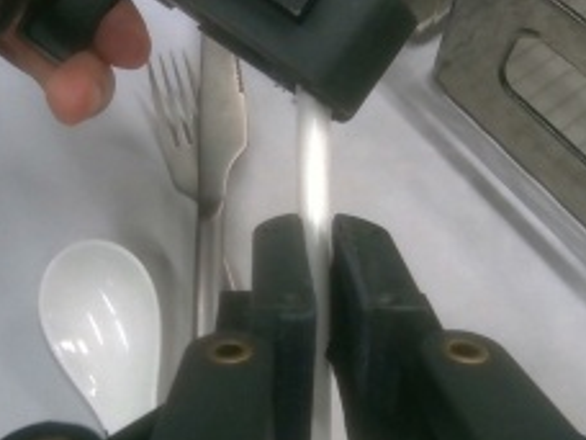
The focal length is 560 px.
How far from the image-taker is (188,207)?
237 millimetres

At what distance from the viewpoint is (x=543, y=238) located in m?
0.231

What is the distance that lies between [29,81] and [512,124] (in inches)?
8.71

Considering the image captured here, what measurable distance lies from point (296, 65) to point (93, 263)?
13.1 cm

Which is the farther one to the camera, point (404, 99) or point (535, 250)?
point (404, 99)

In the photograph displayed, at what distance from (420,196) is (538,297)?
0.197 ft

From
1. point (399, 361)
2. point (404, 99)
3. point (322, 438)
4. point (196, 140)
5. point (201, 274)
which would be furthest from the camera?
point (404, 99)

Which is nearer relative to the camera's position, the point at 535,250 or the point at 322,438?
the point at 322,438

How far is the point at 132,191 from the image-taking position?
0.787 ft

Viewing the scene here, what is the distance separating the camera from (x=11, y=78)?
26.5cm

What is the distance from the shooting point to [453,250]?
0.229 meters

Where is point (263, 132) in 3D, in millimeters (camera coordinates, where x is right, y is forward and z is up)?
(-14, 252, 39)

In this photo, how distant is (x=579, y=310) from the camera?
219mm

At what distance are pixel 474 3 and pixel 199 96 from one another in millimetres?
116

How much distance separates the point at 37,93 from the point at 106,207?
73mm

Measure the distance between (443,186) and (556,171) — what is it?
4.3cm

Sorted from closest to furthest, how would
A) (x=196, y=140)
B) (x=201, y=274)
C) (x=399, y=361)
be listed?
(x=399, y=361), (x=201, y=274), (x=196, y=140)

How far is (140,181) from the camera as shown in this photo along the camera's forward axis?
24.2cm

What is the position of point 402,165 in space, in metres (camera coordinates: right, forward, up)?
(0.047, 0.245, 0.023)

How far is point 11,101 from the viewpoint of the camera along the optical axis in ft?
0.851

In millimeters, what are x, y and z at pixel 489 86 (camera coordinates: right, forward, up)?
(79, 229, 54)

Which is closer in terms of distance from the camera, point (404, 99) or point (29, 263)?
point (29, 263)

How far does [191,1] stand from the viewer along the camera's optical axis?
110 millimetres
